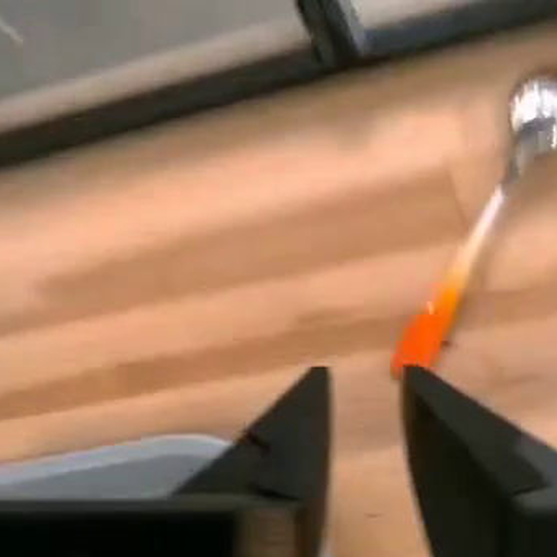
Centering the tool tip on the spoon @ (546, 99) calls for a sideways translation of 9.4 cm to the right.
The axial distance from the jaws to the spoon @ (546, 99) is 16.9 cm.
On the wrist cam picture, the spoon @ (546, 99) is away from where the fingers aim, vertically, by 5.5 cm up.
